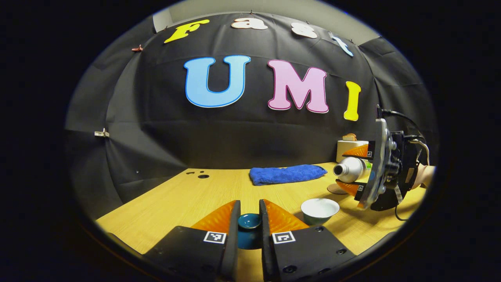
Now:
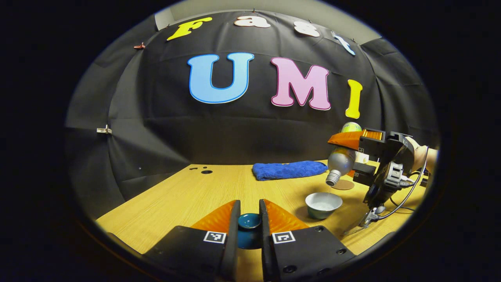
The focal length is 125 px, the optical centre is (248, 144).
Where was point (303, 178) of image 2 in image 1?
[300, 182]
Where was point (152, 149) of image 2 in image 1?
[150, 153]
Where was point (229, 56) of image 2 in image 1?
[225, 59]
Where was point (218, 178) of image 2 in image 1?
[215, 183]
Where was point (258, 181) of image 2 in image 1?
[255, 186]
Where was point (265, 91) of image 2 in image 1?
[262, 94]
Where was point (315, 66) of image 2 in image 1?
[312, 68]
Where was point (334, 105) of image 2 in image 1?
[332, 107]
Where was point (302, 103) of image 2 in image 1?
[299, 106]
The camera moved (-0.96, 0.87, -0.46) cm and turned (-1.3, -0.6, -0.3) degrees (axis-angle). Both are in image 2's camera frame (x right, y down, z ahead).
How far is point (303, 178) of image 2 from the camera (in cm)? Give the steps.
Match in image 1: (300, 182)
Lens distortion: too large to triangulate
Estimated depth ~ 46.5 cm
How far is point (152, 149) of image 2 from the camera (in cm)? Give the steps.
Match in image 1: (150, 153)
Lens distortion: too large to triangulate
Estimated depth ~ 54.6 cm
